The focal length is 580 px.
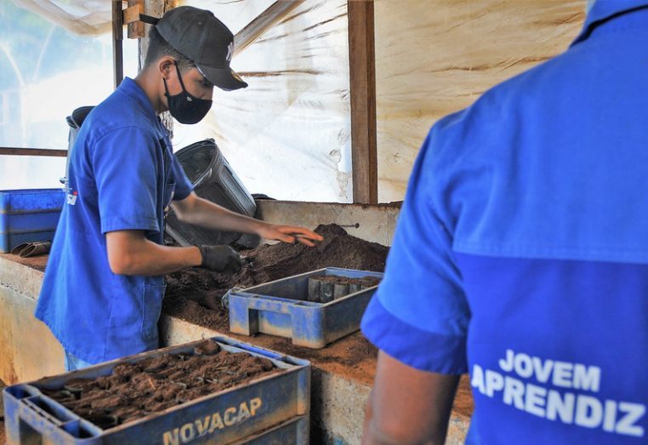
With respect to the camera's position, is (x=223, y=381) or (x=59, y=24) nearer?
(x=223, y=381)

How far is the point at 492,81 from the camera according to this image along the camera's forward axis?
4.21m

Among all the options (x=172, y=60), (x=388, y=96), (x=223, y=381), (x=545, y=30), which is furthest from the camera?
(x=388, y=96)

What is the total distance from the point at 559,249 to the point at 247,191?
12.4 feet

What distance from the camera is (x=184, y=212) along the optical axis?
278 centimetres

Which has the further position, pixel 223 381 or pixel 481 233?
pixel 223 381

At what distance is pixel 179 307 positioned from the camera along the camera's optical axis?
8.13 feet

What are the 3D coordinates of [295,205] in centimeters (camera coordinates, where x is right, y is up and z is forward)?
(-20, 12, 407)

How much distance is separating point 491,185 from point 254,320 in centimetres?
166

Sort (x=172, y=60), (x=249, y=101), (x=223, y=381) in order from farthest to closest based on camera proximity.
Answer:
1. (x=249, y=101)
2. (x=172, y=60)
3. (x=223, y=381)

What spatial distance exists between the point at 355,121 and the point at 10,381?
3129 mm

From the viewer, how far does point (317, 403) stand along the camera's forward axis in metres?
1.87

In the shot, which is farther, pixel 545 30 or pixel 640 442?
pixel 545 30

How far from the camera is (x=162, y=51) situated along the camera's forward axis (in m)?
2.22

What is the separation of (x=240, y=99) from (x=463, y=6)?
2.62 m

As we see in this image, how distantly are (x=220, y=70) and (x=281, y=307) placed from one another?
96cm

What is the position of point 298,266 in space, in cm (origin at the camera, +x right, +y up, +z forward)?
(-13, -23, 308)

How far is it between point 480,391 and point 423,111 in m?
4.18

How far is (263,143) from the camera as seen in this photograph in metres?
5.95

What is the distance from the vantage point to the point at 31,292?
353 centimetres

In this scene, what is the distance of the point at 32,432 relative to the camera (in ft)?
4.81

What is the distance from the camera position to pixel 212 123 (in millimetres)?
6395

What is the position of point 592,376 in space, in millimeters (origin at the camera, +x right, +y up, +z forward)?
(265, -152, 575)
